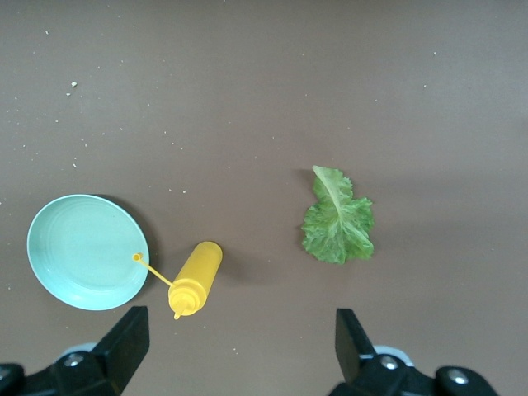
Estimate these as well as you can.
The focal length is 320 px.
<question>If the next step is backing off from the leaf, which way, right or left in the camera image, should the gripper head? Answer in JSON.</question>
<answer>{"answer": "left"}</answer>
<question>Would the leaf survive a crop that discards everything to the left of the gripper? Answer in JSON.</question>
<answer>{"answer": "yes"}</answer>
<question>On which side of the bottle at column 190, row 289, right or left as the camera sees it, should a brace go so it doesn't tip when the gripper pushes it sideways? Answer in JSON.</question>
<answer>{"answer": "left"}</answer>
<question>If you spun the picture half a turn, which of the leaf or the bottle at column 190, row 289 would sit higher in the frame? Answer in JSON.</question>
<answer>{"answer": "the bottle"}</answer>
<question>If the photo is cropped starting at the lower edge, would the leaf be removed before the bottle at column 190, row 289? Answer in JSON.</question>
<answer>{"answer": "no"}</answer>
